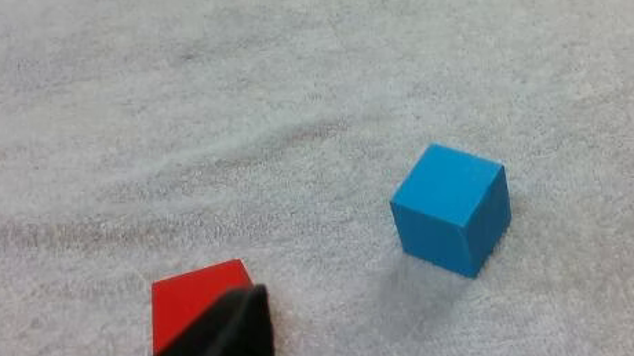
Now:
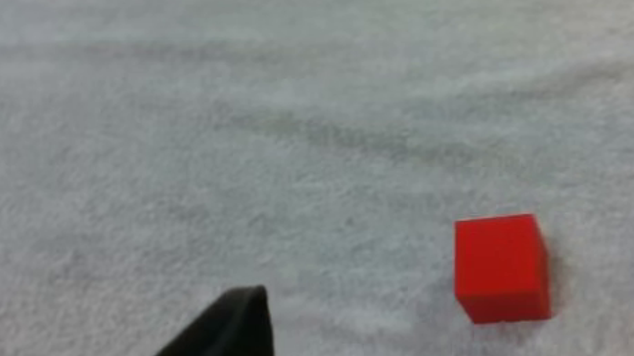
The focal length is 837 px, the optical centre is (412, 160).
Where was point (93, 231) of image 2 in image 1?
out of view
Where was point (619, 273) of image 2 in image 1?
[341, 315]
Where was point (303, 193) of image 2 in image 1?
out of view
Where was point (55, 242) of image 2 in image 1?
out of view
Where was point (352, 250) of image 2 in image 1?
[37, 353]
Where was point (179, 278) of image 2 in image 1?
out of view
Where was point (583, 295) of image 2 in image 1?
[306, 345]
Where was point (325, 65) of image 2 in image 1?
[7, 167]
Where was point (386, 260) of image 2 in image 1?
[80, 355]
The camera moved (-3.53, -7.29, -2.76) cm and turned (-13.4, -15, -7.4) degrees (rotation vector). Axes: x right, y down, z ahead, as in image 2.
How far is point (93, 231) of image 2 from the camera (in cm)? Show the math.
In image 1: out of view, so can't triangulate
Depth by eye ≈ 51.3 cm
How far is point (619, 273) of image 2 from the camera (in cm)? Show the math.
In image 1: (341, 315)
Lens distortion: small
Without the rotation = (341, 315) rotated by (13.4, 15, 7.4) degrees = (555, 121)
Shift in y = 121 − 273 = -152 px
Pixels from centre = 121 − 160 = -39 px
Depth = (focal length × move down − pixels from centre × move ahead) / shift = (837 × (-7.29) − (-39) × (-2.76)) / (-152) = (-6101.73 − 107.64) / (-152) = -6209.37 / (-152) = 40.9 cm
